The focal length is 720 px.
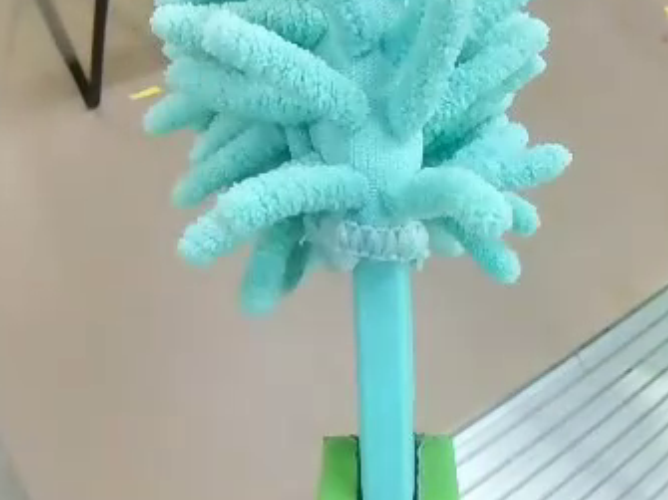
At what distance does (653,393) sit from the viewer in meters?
0.857

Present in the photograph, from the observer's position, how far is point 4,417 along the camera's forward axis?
0.498 metres

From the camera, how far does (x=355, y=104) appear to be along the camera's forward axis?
0.345 feet

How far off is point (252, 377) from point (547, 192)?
377 mm

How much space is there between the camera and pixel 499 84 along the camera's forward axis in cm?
11.7

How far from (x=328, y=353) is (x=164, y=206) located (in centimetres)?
18.7

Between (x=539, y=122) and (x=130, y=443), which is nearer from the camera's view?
(x=130, y=443)

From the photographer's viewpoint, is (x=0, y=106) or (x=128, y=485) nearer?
(x=128, y=485)

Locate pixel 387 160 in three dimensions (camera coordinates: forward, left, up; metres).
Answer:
(0.108, -0.008, 0.014)

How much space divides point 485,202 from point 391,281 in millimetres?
21

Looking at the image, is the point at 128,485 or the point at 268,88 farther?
the point at 128,485

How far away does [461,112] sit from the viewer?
0.115 metres

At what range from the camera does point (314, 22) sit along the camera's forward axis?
0.346 ft

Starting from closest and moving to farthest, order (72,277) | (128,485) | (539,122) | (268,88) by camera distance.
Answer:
(268,88)
(128,485)
(72,277)
(539,122)

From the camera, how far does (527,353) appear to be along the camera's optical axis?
65.7 cm

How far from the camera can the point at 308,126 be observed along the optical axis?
4.35 inches

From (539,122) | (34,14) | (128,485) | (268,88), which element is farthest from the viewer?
(539,122)

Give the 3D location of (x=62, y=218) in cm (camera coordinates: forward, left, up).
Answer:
(57.5, 22.6, 2.9)

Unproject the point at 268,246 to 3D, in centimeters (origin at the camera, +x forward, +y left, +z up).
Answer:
(11.9, 1.1, 0.1)

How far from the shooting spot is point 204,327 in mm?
575

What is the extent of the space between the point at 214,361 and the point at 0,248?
19.9cm

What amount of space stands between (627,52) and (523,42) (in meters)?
0.887

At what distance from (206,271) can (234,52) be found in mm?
505
